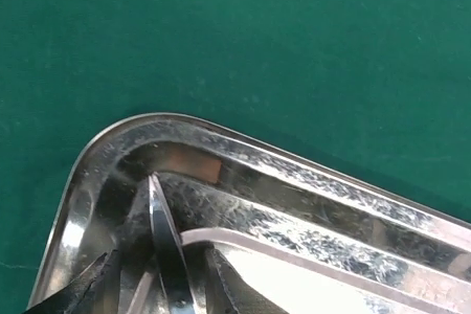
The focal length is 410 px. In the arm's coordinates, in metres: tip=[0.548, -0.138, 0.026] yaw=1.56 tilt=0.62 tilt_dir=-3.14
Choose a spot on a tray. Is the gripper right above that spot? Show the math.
Tray: at (340, 261)
Spot straight below the gripper: (163, 253)
Error right in the picture ≈ 0.068 m
Error up in the picture ≈ -0.004 m
Picture right, in the arm's axes = (cos(yaw), sin(yaw)) = (cos(1.56), sin(1.56)) = (0.011, 1.000)
Picture up, in the arm's axes = (-sin(yaw), cos(yaw)) = (-1.000, 0.011)
Move = error right × picture right + error up × picture up = 0.068 × (0.011, 1.000) + (-0.004) × (-1.000, 0.011) = (0.005, 0.068) m
Goal = tip + move = (0.548, -0.138) + (0.005, 0.068) = (0.553, -0.070) m
Length of the move = √(0.005² + 0.068²) = 0.068 m
Lined up (within 0.02 m)? 0.068 ≥ 0.02, so no
